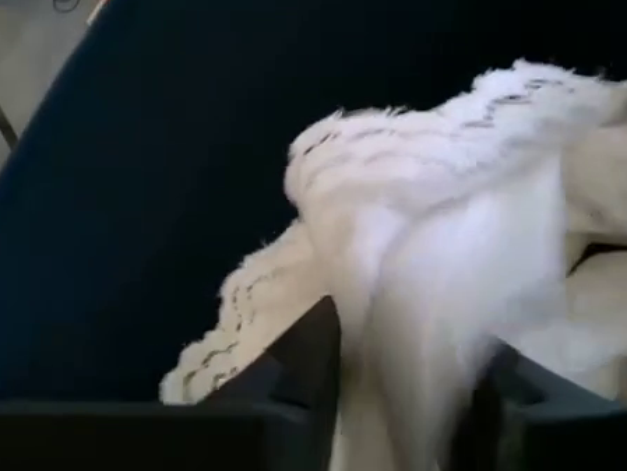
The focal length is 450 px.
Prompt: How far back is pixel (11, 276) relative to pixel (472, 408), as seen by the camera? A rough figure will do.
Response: 0.12 meters.

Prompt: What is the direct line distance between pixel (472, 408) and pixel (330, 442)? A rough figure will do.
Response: 0.03 meters.

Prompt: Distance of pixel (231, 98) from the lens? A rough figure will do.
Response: 0.20 meters.

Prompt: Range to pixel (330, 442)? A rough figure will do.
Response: 0.09 meters.

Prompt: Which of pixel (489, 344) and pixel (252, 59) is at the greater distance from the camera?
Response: Pixel (252, 59).

